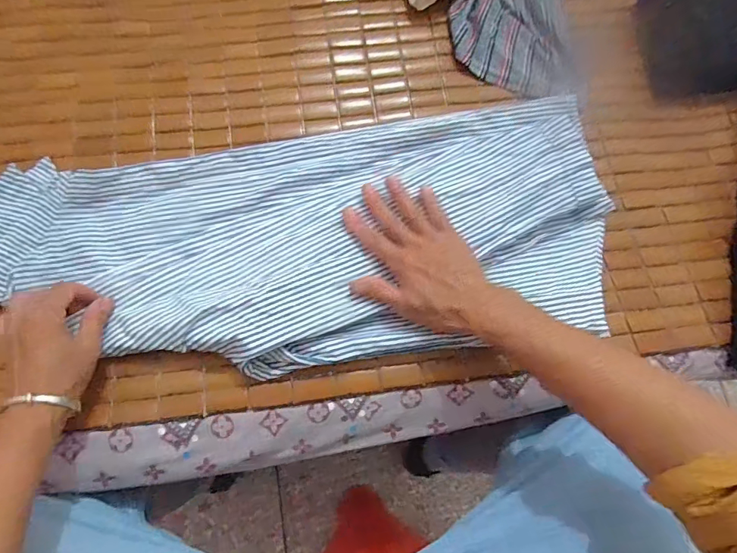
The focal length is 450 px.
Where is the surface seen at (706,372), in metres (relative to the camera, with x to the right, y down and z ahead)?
(0.327, 0.094, 0.472)

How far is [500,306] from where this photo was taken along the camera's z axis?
0.38 metres

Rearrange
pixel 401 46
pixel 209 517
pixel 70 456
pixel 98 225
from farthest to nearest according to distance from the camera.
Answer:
pixel 209 517
pixel 401 46
pixel 98 225
pixel 70 456

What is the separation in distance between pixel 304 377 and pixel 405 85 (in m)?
0.35

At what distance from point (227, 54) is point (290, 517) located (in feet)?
2.49

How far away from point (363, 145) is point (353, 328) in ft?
0.65

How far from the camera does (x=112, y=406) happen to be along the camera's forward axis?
0.40 m

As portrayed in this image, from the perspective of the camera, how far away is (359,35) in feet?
1.79

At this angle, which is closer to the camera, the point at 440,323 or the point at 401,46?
the point at 440,323

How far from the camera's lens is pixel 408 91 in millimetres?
534

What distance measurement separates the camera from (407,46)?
0.55 m

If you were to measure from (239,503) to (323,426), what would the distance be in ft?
1.63

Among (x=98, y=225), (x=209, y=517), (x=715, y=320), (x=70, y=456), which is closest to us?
(x=70, y=456)

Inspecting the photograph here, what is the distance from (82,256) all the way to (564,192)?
48.4 cm

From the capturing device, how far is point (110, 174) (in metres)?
0.44

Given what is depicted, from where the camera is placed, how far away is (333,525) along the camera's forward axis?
806 millimetres

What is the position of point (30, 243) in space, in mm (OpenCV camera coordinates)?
(-329, -32, 415)

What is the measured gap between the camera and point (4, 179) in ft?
1.39

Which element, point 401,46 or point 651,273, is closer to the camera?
point 651,273

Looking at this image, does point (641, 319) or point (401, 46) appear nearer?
point (641, 319)

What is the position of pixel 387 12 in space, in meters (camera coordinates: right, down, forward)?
(0.022, -0.324, 0.561)

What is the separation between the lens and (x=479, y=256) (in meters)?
0.45

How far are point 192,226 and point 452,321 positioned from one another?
271mm
